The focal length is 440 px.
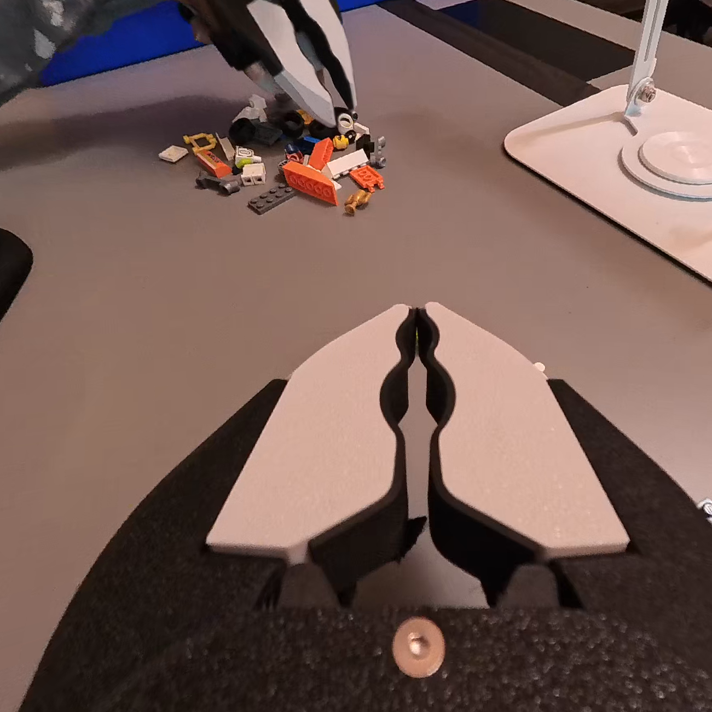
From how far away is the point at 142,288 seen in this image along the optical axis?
29.2 cm

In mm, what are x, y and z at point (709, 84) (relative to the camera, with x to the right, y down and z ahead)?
(316, -242, 340)

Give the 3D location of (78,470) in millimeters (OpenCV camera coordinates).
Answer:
(-122, 51, 223)

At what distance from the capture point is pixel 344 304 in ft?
0.844

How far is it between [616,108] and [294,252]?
0.295 meters

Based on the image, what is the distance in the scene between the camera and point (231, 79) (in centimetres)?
46.4

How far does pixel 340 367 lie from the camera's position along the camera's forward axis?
3.99 inches

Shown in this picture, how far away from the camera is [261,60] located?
314 millimetres

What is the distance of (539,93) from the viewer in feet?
1.215

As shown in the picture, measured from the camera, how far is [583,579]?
0.187ft

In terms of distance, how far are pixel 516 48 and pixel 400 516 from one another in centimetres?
52.7

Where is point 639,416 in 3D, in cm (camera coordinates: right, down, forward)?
(13.2, 2.8, 18.7)

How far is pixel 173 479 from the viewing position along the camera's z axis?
0.261ft

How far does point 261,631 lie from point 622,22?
2.106 ft

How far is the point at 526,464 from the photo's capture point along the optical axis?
0.073m
